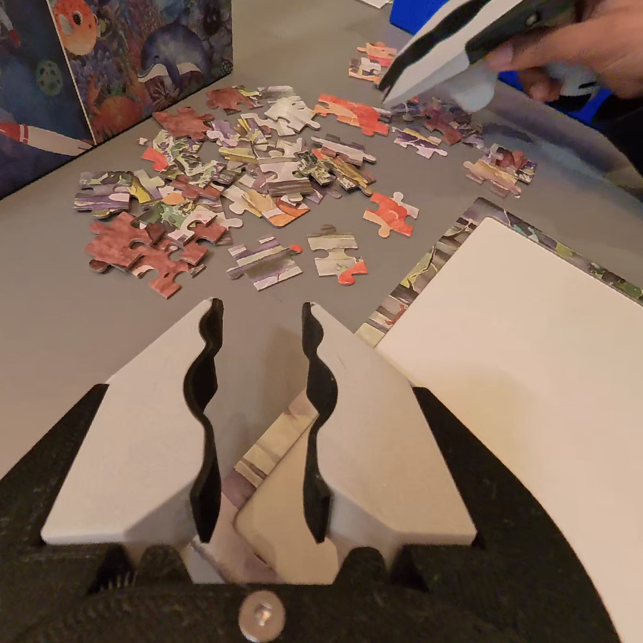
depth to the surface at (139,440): 7.4 cm
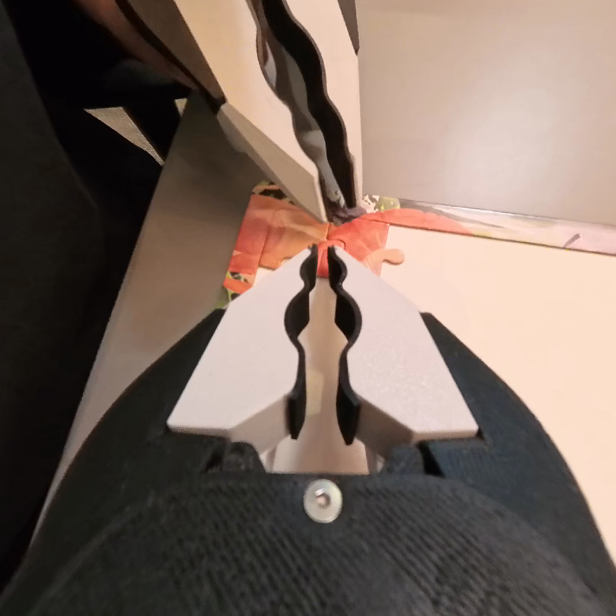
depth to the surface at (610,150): 14.8 cm
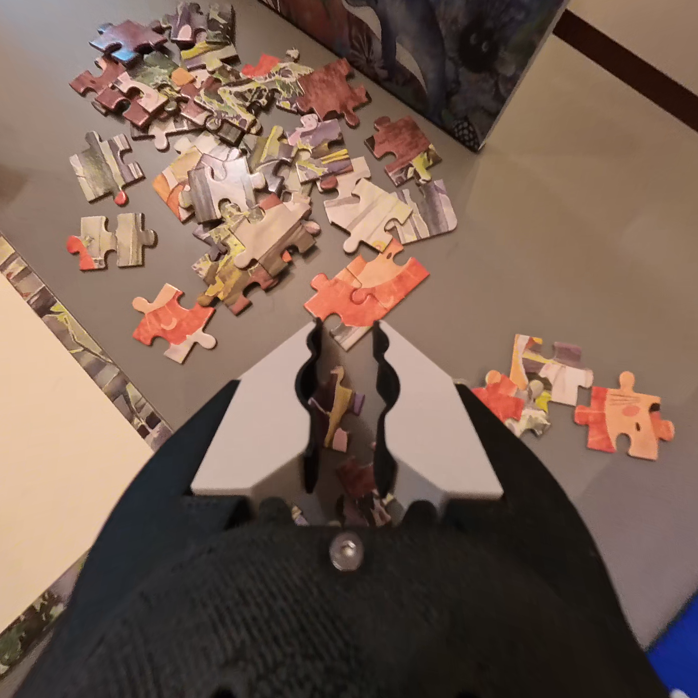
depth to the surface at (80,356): 15.4 cm
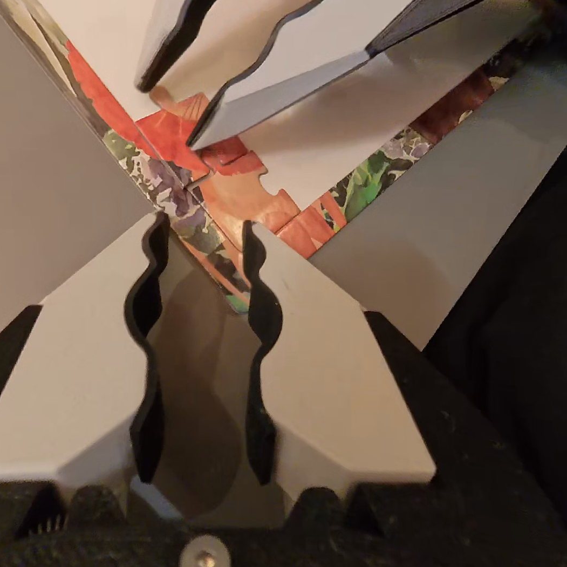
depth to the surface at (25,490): 5.7 cm
